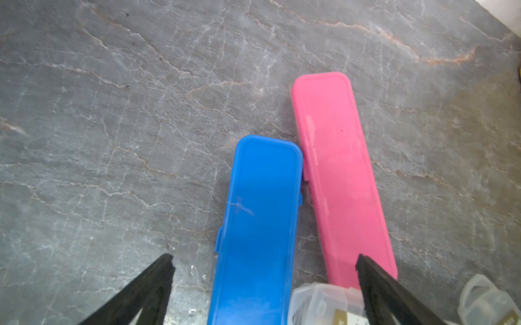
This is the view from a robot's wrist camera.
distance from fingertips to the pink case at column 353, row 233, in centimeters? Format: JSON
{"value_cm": 7}
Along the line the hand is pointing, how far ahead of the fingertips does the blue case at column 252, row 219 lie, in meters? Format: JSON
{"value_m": 0.02}
